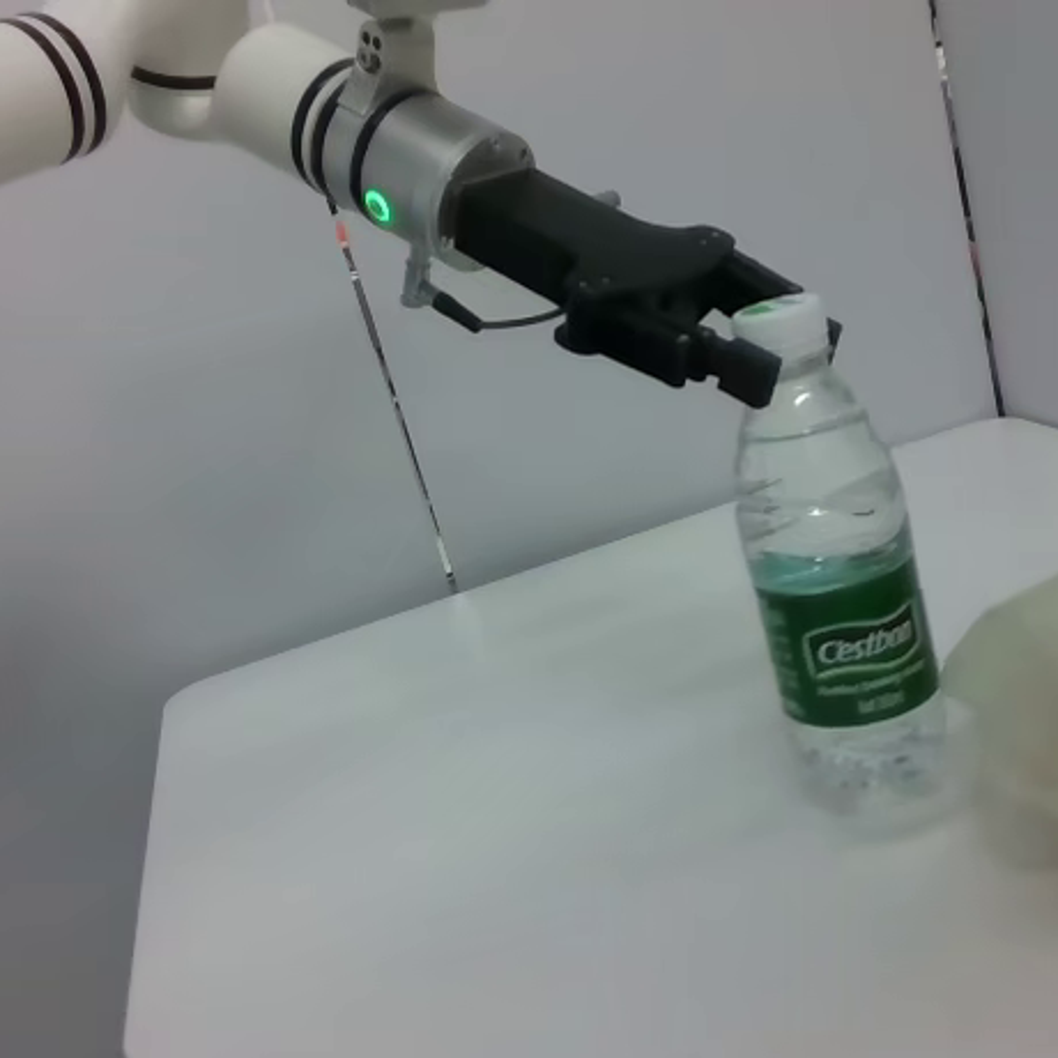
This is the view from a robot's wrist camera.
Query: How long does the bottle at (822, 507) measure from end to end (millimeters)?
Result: 207 millimeters
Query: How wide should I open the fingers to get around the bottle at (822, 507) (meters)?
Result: 0.06 meters
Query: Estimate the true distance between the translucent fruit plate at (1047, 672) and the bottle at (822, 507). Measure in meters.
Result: 0.11 meters
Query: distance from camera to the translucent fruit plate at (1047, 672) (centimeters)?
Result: 54 centimeters
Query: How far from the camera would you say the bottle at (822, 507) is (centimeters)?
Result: 51 centimeters
